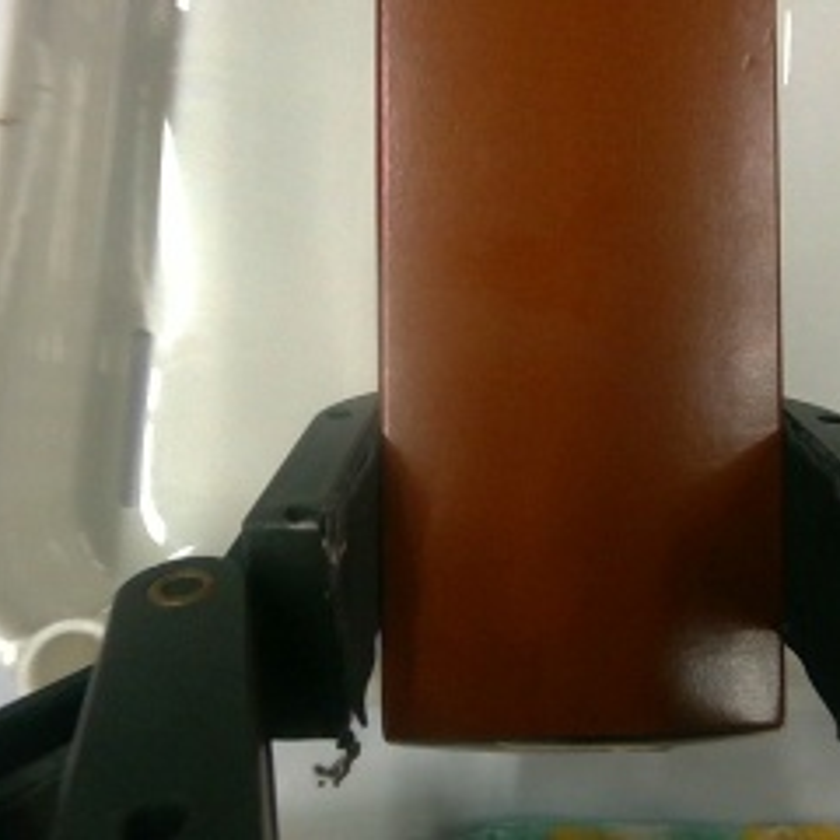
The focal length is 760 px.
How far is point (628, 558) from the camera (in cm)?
7.9
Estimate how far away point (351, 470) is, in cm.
7.5
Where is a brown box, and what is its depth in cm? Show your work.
Position in the image: (579, 348)
Endpoints: (383, 370), (778, 370)
Size in pixels = 778 - 383 = 395 px
True size ≈ 4.2 cm
Depth = focal length × true size / size in pixels = 760 × 4.2 / 395 = 8.1 cm
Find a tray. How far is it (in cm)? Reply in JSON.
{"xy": [54, 348], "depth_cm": 13.3}
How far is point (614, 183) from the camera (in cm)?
8.0
